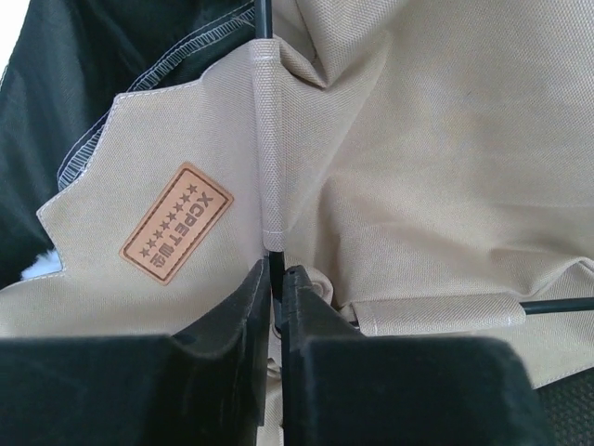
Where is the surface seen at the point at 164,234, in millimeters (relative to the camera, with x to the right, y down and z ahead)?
(-70, 4, 190)

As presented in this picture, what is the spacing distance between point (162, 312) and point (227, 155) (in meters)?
0.093

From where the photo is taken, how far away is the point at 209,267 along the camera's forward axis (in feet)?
0.641

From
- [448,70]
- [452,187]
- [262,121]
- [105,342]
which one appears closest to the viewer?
[105,342]

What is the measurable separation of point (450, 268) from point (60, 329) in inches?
8.15

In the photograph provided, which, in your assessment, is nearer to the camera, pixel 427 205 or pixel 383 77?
pixel 383 77

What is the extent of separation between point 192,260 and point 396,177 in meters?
0.114

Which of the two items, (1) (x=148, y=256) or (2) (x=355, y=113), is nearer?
(2) (x=355, y=113)

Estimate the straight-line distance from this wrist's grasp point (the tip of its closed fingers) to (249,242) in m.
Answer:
0.047

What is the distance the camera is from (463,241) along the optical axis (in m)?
0.185

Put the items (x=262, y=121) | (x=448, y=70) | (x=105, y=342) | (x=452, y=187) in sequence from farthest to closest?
1. (x=452, y=187)
2. (x=448, y=70)
3. (x=262, y=121)
4. (x=105, y=342)

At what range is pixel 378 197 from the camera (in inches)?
7.15

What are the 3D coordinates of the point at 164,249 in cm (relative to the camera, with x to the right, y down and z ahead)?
(-7.1, 1.2, 19.2)

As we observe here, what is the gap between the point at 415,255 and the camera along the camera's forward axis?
176 mm

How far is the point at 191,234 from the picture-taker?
19.1 cm

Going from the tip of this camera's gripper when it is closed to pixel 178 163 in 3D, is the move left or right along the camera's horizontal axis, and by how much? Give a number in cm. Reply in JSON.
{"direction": "left", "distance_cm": 5.4}

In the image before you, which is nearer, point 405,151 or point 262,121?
point 262,121

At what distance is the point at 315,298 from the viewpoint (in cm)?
10.2

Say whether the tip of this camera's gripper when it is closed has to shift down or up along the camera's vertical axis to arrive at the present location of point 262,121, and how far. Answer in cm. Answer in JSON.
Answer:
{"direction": "up", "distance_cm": 5.8}

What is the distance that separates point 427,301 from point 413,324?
1.4 centimetres

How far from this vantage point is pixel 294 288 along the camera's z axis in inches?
4.38

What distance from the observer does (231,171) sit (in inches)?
7.16

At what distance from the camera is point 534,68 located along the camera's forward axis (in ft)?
0.496

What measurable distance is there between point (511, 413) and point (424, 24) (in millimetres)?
164

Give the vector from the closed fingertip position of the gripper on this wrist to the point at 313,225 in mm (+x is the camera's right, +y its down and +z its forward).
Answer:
(13, -20, 33)

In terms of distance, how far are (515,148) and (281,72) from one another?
0.116 meters

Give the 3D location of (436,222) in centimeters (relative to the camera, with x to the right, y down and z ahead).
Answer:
(7.0, -0.3, 18.5)
